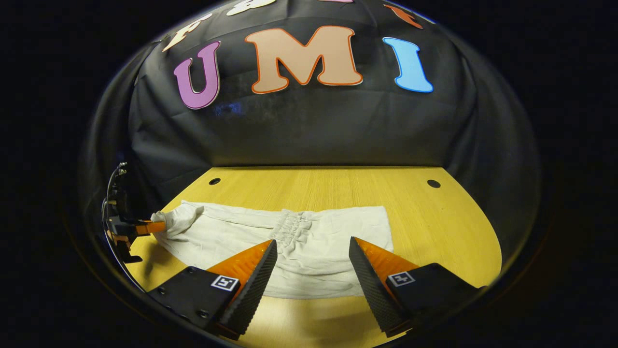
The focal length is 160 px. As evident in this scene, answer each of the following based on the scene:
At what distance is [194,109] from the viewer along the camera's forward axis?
1.446ft

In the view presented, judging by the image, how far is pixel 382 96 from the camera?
0.413 m

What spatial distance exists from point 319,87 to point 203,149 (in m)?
0.580

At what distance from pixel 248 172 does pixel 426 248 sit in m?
0.694

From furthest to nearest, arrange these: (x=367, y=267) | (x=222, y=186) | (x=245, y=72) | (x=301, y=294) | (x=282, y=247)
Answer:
1. (x=222, y=186)
2. (x=245, y=72)
3. (x=282, y=247)
4. (x=301, y=294)
5. (x=367, y=267)

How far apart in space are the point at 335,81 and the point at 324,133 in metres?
0.214

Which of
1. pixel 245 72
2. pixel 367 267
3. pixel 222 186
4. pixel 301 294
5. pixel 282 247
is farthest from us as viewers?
pixel 222 186

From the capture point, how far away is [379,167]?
575 mm

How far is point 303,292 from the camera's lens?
7.21 inches

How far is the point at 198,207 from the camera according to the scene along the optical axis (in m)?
0.368

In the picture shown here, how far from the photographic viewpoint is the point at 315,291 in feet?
0.603

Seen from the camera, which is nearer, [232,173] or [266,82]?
[266,82]

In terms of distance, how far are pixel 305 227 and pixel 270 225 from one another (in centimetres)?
8.7

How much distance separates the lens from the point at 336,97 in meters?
0.438

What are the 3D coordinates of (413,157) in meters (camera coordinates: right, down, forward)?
(0.425, -0.096, 0.524)

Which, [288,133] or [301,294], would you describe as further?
[288,133]

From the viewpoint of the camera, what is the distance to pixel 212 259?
0.756ft

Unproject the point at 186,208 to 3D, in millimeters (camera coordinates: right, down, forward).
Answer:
(-388, 109, 360)

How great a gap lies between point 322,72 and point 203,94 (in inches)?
17.30

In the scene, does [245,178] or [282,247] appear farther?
[245,178]

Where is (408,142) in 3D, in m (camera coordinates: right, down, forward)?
(0.377, -0.155, 0.489)

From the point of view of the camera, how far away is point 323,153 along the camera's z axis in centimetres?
57.7

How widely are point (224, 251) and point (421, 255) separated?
420 mm
